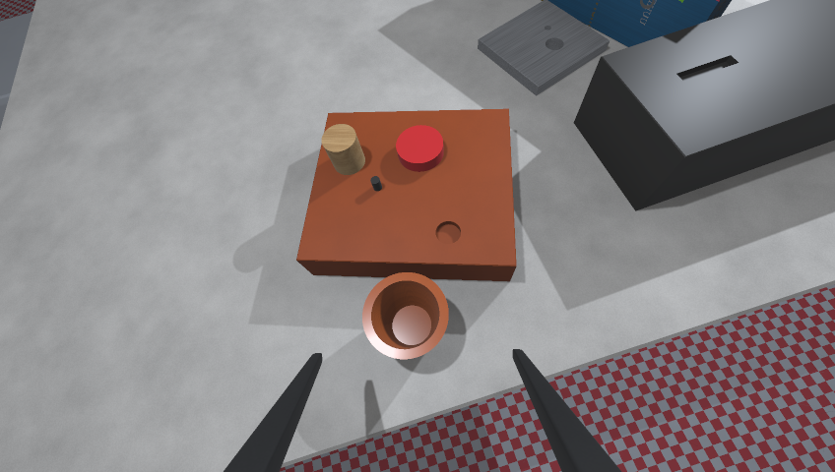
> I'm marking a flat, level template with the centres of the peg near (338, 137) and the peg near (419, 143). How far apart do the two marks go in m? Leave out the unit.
0.049
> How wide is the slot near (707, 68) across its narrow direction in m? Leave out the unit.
0.007
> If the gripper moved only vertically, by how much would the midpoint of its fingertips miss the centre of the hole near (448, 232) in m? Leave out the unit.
0.075
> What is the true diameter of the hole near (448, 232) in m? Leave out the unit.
0.015
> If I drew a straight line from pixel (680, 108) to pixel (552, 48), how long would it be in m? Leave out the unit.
0.143
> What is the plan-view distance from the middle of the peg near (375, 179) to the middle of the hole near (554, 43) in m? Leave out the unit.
0.199
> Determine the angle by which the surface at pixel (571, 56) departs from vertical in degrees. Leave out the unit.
89
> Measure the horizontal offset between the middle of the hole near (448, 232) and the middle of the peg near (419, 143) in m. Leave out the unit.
0.062
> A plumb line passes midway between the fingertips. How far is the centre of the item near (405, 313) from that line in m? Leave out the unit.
0.025
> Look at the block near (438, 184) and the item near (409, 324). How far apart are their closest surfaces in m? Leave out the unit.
0.009
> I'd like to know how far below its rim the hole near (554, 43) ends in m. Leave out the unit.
0.008
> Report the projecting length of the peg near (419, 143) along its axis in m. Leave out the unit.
0.009
